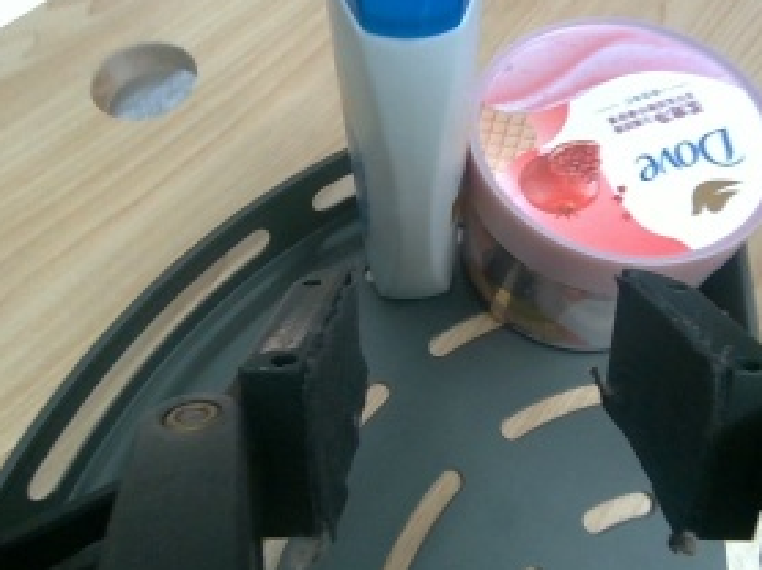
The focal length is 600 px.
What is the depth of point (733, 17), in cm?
30.6
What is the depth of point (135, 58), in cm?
29.6
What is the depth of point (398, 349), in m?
0.224
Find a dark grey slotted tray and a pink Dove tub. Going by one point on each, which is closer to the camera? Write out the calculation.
Dark grey slotted tray: pixel (508, 530), depth ≈ 19.7 cm
Pink Dove tub: pixel (623, 179), depth ≈ 17.3 cm
Depths: 17.3 < 19.7
Answer: pink Dove tub
